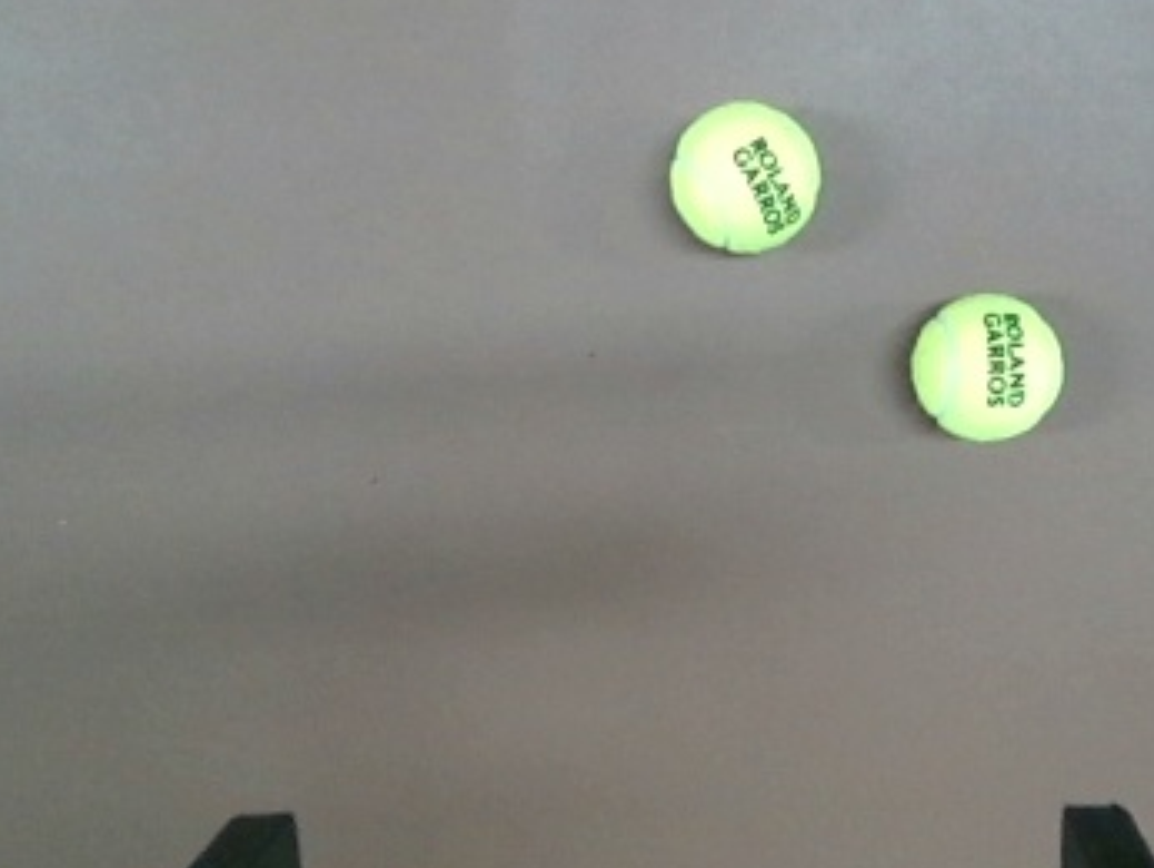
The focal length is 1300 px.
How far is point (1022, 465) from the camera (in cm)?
64.9
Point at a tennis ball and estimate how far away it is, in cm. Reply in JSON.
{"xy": [742, 165], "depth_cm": 57.0}
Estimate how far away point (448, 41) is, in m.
0.621
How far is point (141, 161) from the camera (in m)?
0.633
